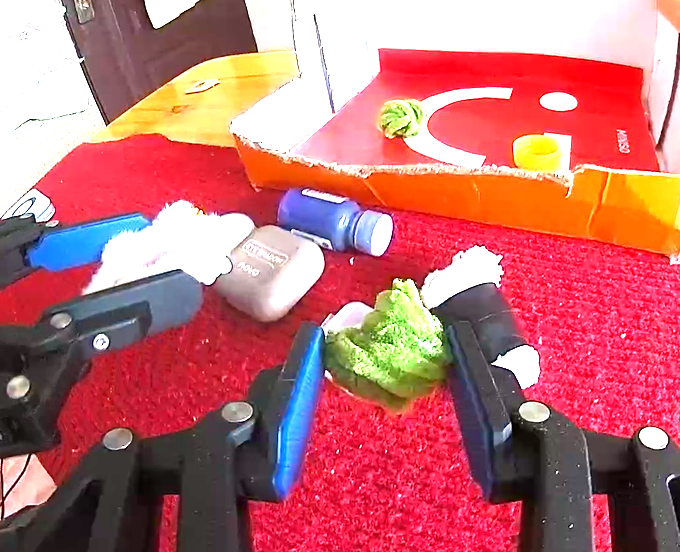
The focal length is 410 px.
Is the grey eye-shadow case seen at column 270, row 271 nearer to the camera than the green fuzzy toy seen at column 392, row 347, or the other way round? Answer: green fuzzy toy
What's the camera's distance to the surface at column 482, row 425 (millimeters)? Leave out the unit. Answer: 76
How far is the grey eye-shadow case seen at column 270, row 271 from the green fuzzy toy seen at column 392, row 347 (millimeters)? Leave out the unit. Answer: 96
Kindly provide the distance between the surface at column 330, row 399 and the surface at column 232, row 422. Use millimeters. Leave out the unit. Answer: 87
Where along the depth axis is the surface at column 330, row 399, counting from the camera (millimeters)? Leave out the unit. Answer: 160
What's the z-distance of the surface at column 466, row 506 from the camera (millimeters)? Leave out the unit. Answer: 119
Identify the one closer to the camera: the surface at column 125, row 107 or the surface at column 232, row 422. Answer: surface at column 232, row 422
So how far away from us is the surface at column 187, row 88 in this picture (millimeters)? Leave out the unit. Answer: 520
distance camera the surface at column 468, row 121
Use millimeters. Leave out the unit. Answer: 278
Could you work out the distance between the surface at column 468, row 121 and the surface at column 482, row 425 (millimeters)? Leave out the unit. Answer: 258
